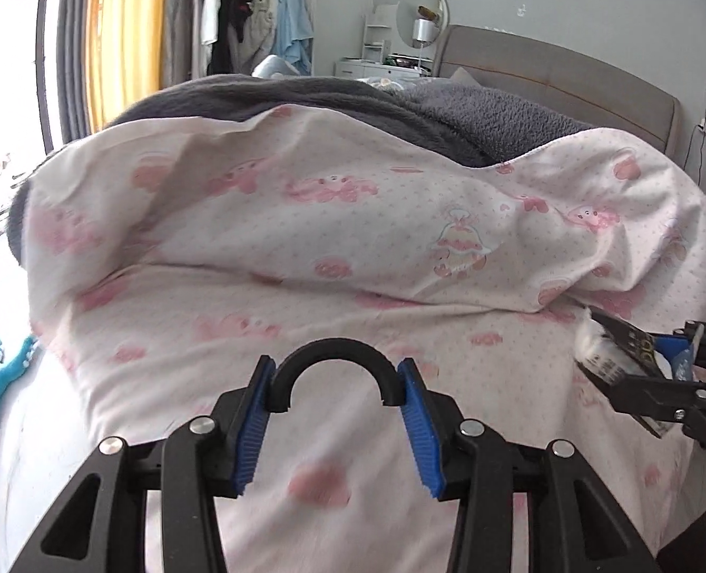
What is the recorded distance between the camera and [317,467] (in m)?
0.143

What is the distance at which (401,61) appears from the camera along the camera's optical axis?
1.881 m

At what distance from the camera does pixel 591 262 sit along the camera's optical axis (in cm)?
25.0

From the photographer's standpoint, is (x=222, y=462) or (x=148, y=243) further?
(x=148, y=243)

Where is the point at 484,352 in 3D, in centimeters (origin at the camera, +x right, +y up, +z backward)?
(10.1, -5.0, -23.2)

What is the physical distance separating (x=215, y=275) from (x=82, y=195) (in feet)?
0.450

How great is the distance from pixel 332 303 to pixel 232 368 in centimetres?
10.2

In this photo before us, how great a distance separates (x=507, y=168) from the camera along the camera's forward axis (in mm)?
326

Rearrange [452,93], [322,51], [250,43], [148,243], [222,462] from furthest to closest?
[322,51]
[250,43]
[452,93]
[148,243]
[222,462]

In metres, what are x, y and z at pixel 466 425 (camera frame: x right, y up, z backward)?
(0.031, -0.038, -0.079)

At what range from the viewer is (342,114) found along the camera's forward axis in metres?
0.288

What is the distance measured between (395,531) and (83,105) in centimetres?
191.3

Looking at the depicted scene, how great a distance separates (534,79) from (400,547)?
6.662 feet

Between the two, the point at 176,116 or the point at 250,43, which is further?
the point at 250,43

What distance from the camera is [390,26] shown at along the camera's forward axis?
6.190 ft

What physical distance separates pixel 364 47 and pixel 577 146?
2558mm

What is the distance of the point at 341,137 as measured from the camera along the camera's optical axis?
0.284 metres

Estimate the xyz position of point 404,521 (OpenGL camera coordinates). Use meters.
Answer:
(0.026, -0.111, -0.123)

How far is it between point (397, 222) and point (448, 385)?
0.423ft

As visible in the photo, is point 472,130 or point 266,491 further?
point 472,130

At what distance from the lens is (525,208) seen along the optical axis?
27.0 cm

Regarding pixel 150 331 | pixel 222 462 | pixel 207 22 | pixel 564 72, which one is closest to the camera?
pixel 222 462

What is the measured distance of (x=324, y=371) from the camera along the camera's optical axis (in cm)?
19.6
